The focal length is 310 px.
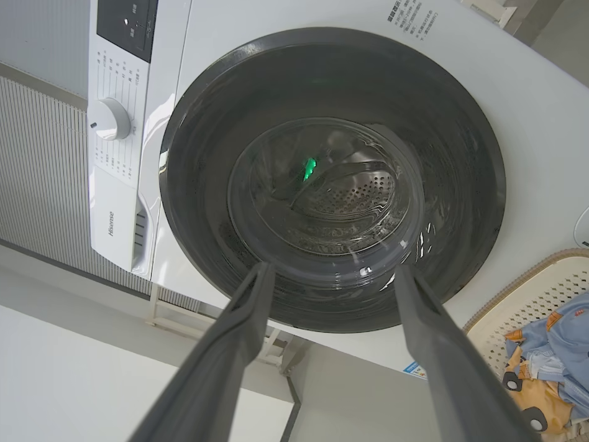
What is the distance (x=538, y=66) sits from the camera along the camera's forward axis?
0.976 feet

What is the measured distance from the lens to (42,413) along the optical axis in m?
1.31

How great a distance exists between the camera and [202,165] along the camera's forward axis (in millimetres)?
421

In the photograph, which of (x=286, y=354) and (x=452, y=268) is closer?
(x=452, y=268)

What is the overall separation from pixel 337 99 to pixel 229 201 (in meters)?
0.23

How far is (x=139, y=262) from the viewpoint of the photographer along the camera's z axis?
572 millimetres

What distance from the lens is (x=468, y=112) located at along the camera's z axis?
0.990 ft

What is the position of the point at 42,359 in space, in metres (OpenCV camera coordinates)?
(-1.013, 0.556, 1.281)

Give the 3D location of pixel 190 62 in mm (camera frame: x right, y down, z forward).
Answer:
(-121, -185, 366)

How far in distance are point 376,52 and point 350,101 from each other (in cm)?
6.0

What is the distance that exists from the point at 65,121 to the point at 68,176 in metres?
0.18

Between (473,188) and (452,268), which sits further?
(452,268)

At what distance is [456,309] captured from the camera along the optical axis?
0.51m

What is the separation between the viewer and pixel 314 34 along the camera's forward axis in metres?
0.30

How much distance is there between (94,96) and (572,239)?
2.292 ft

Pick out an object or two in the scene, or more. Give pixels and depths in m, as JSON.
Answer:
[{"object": "ribbed wall panel", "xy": [3, 166], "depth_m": 0.970}]

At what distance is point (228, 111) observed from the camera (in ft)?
1.20

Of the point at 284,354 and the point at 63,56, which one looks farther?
the point at 284,354
